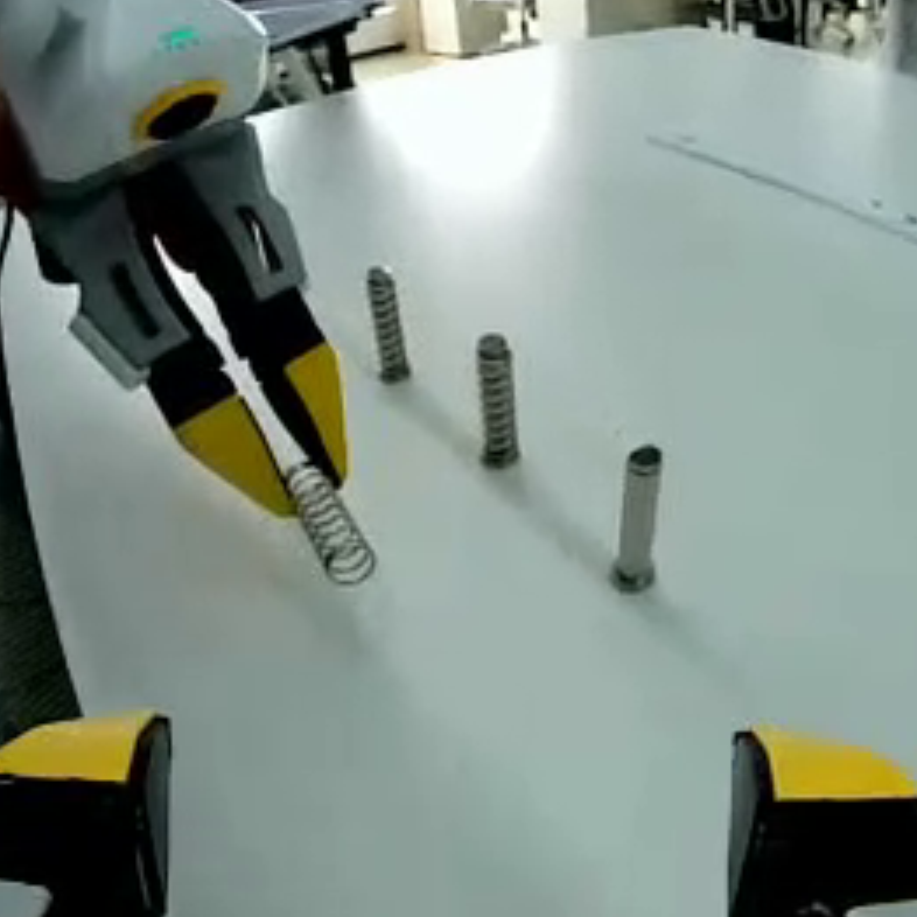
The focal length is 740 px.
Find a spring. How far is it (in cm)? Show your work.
Location: (337, 544)
Edge pixels: (293, 466), (361, 580)
Size in pixels = √((361 - 293)² + (580 - 466)²) = 133 px
True size ≈ 4.5 cm
Distance = focal length × true size / size in pixels = 740 × 4.5 / 133 = 25.0 cm
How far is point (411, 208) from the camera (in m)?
0.555
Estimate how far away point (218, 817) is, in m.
0.193
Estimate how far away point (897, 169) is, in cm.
56.3
